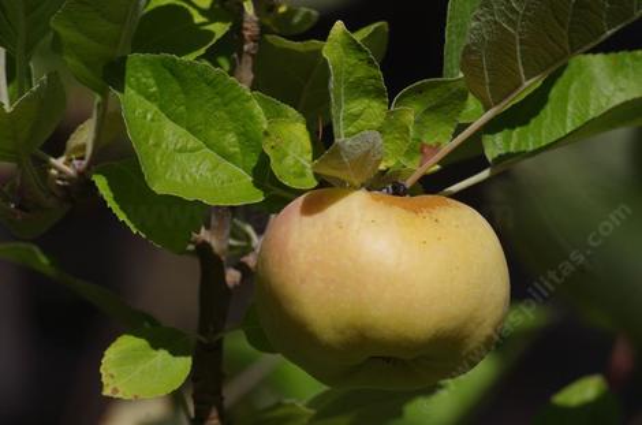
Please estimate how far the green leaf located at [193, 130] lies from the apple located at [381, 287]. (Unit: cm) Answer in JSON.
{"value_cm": 8.3}
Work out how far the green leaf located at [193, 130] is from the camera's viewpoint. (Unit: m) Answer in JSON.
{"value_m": 0.549}
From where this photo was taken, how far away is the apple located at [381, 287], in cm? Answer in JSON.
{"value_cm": 50.8}
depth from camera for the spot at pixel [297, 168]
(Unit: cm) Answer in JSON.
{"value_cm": 53.9}
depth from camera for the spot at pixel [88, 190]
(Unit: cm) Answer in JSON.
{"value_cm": 59.3}
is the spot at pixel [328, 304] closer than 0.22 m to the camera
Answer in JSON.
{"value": false}
